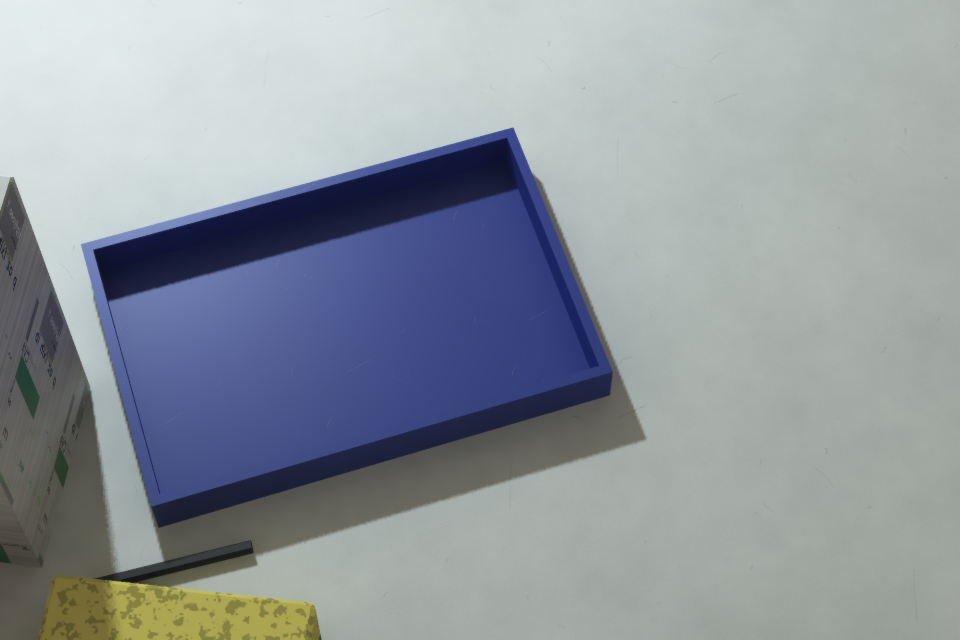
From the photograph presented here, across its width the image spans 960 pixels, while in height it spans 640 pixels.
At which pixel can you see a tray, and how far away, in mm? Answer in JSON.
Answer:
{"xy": [342, 325], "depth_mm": 903}

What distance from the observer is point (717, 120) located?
962 mm

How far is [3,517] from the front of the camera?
805 millimetres

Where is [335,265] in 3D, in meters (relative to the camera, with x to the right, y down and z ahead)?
(-0.066, -0.025, 0.919)

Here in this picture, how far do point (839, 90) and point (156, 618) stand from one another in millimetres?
416

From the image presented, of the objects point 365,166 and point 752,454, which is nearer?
point 752,454

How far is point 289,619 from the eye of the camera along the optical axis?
0.800m

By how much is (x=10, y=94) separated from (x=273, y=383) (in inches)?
8.21

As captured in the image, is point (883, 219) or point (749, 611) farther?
point (883, 219)

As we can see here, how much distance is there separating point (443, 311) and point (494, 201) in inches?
2.49

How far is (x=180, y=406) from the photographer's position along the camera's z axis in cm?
88.3

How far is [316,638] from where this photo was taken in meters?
0.815

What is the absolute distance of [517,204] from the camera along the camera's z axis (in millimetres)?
935

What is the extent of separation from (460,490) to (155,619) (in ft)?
0.476

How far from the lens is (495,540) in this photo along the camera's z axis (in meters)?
0.855

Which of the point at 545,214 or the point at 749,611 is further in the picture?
the point at 545,214

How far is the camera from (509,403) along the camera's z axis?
0.864 metres

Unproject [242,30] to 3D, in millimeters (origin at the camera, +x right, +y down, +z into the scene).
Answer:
(-117, -142, 989)
